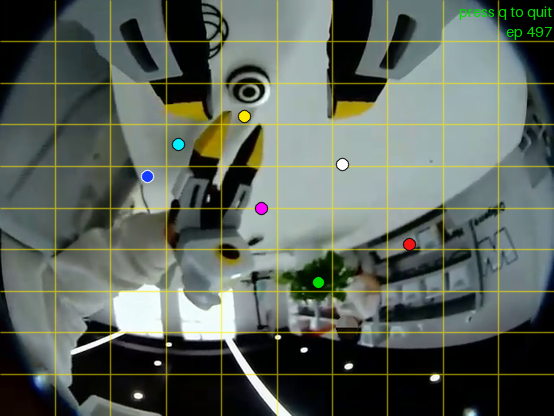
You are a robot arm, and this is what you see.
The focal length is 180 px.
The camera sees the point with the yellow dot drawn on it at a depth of 200 millimeters.
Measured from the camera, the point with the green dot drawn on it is 705 millimeters away.
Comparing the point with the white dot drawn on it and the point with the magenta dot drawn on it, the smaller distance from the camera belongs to the point with the white dot drawn on it.
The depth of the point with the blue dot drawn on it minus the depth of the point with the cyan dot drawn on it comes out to 47 millimeters.
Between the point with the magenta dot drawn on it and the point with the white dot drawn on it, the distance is 215 millimeters.
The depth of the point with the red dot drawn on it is 1818 millimeters.
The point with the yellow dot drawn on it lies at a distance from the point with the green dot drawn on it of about 704 millimeters.
